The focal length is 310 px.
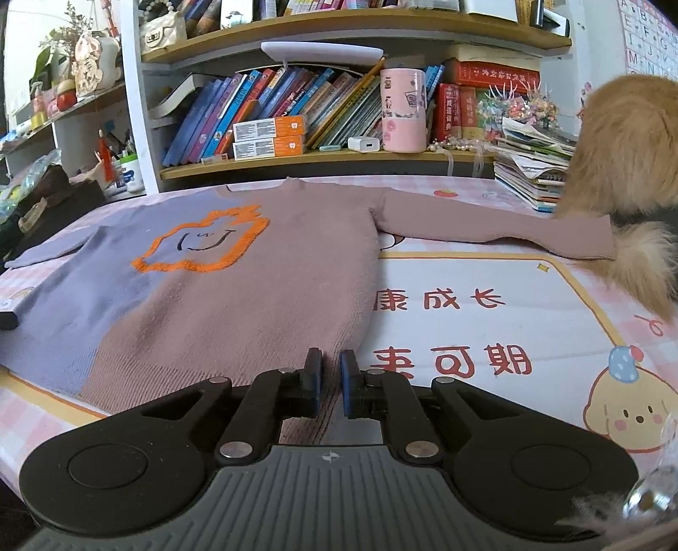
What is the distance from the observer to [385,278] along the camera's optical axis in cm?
25.0

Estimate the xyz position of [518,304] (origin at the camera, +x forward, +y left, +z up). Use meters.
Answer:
(0.205, -0.142, -0.017)

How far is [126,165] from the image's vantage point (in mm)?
651

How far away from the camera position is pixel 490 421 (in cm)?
6.1

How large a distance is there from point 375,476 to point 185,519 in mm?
34

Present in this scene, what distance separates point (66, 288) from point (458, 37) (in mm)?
802

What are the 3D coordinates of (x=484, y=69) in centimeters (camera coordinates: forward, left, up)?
(49.0, -32.8, 44.3)

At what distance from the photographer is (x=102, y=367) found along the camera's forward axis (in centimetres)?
15.1

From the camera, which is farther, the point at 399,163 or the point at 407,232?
the point at 399,163

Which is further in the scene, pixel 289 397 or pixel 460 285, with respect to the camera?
pixel 460 285

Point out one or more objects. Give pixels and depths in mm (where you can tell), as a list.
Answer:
- furry dog (627, 178)
- printed panel (466, 329): 190 mm

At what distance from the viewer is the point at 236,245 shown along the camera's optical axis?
0.309 m

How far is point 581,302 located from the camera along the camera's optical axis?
0.196 metres

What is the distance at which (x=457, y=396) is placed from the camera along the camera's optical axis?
7.4 centimetres

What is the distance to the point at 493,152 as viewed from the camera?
0.458m

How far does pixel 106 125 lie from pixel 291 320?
114.2cm

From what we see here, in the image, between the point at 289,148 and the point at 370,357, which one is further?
the point at 289,148

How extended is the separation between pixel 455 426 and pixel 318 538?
44 millimetres
